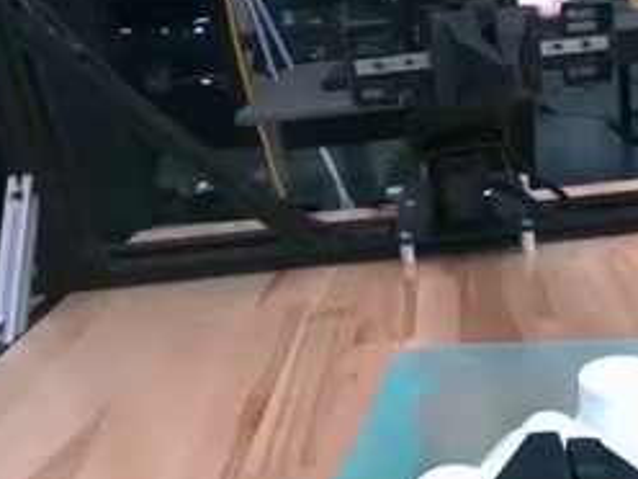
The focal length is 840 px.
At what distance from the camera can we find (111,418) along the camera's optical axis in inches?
21.53

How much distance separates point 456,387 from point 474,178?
1.196 feet

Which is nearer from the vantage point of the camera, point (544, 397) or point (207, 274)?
point (544, 397)

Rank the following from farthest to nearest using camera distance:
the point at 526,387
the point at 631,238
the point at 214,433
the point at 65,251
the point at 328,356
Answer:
the point at 65,251
the point at 631,238
the point at 328,356
the point at 214,433
the point at 526,387

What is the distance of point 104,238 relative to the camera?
2.774 ft

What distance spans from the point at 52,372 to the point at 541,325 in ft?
1.16

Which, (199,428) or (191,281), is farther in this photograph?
(191,281)

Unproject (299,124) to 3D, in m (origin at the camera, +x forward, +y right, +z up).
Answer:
(1.334, -0.022, 0.174)

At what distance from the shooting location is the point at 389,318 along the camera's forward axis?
0.63m

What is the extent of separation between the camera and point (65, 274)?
816mm

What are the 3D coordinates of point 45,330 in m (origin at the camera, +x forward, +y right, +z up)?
(0.729, -0.217, -0.076)

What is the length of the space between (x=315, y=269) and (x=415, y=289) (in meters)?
0.13

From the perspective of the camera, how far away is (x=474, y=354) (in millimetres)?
407

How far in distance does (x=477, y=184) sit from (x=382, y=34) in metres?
0.20

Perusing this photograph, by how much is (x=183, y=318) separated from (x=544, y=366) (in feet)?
1.25

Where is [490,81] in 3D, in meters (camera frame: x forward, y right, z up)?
(0.528, 0.109, 0.100)

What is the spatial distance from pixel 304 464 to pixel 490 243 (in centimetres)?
37.0

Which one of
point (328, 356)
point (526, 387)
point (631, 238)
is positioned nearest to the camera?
point (526, 387)

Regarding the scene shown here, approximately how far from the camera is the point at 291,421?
0.50 metres

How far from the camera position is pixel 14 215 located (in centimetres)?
77.4

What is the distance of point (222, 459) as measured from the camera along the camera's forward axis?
1.544ft

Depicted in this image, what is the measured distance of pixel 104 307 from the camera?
76.6cm

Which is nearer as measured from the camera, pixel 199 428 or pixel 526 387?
pixel 526 387
